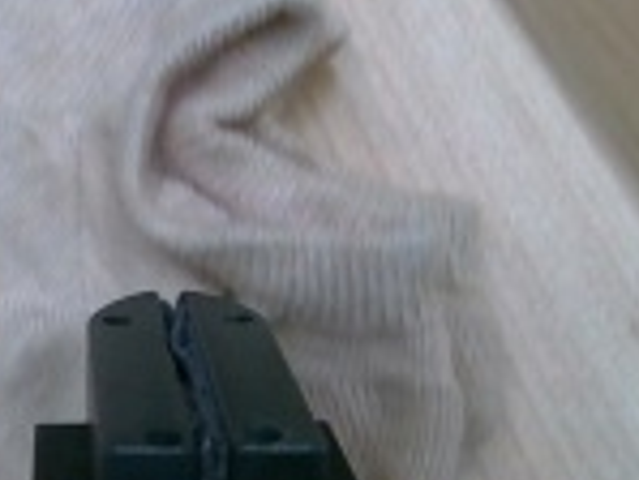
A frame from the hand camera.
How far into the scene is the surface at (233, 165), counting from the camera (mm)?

about 123 mm

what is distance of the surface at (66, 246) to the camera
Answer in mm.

about 119 mm

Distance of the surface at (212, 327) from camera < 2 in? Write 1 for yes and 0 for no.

0

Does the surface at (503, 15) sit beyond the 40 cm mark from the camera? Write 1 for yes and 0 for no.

0

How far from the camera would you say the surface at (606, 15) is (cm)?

about 14.8 cm

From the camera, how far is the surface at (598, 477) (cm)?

about 12.6 cm

